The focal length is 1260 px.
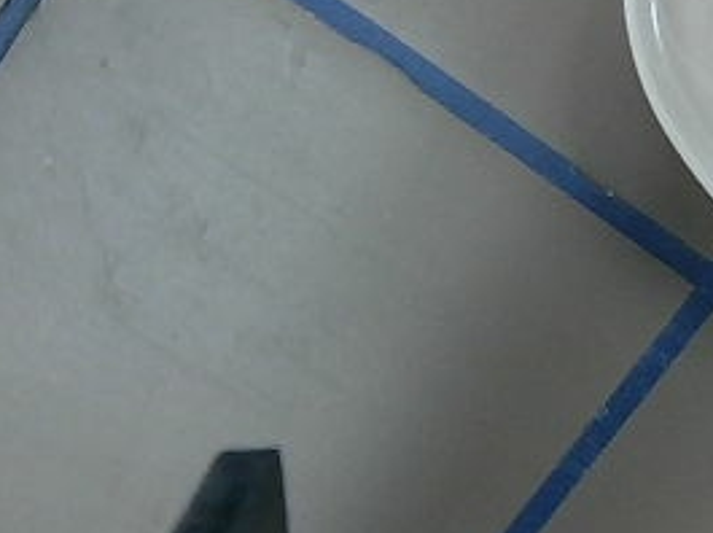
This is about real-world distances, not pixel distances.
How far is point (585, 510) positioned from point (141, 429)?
0.507 ft

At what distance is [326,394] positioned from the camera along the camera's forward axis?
0.442m

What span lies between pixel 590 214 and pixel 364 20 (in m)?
0.098

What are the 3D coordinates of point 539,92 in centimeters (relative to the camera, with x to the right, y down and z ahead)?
(5.9, -5.7, 40.8)

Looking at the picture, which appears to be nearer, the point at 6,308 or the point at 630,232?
the point at 630,232

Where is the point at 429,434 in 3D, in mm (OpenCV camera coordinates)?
(25, 58, 441)

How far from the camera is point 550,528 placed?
17.44 inches

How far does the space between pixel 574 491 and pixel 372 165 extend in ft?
0.436

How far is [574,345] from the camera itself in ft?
1.398

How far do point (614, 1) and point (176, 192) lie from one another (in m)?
0.158

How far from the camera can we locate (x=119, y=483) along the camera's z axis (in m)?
0.460

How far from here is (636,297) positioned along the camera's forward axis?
0.419 meters

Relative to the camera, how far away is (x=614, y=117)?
15.99 inches

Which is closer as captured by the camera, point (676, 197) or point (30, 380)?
point (676, 197)

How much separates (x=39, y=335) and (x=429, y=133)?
149 millimetres

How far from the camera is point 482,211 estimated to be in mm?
420

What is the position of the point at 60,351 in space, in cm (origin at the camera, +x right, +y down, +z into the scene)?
(-9.8, 2.8, 45.1)

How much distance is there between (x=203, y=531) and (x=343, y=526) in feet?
1.088

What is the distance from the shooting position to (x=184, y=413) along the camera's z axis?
45.1 centimetres

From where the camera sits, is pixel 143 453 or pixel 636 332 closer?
pixel 636 332

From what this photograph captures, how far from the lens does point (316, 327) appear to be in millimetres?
437
